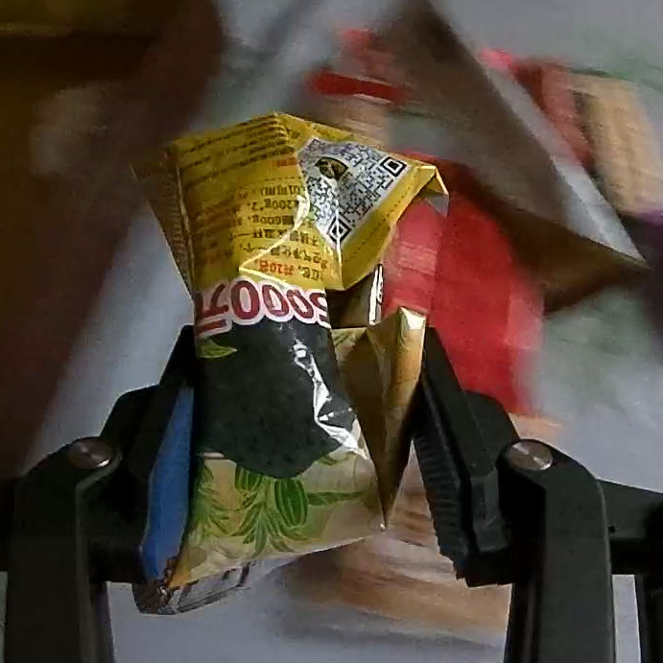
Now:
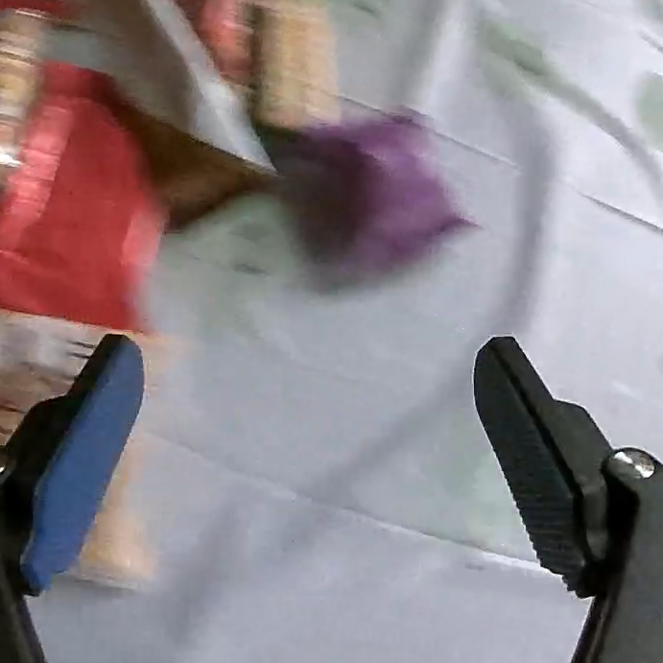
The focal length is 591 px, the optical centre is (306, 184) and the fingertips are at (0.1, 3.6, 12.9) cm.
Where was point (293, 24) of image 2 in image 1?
[612, 110]
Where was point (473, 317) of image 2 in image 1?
out of view
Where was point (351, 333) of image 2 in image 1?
out of view
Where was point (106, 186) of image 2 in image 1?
[483, 276]
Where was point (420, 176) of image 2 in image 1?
out of view
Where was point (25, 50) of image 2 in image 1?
[376, 139]
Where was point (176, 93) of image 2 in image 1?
[542, 186]
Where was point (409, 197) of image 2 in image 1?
out of view
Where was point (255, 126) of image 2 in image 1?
[617, 217]
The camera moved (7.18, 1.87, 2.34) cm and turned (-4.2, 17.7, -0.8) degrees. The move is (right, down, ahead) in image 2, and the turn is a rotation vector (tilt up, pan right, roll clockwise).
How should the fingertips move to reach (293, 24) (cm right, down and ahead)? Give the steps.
Match in image 1: (612, 110)
Lens distortion: too large to triangulate
Depth: about 26.7 cm
Right of the camera: about -0.6 cm
Down from the camera: about -7.5 cm
Offset = (right, down, depth) - fingertips = (-0.6, -7.5, 26.7) - (0.1, 3.6, 12.9) = (-0.7, -11.1, 13.8) cm
Between the fingers? no
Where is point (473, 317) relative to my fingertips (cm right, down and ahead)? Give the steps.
Match in image 1: out of view, so can't triangulate
Depth: about 21.7 cm
Right of the camera: about 6.4 cm
Down from the camera: about 5.1 cm
Offset = (right, down, depth) - fingertips = (6.4, 5.1, 21.7) - (0.1, 3.6, 12.9) = (6.3, 1.5, 8.8) cm
Between the fingers? no
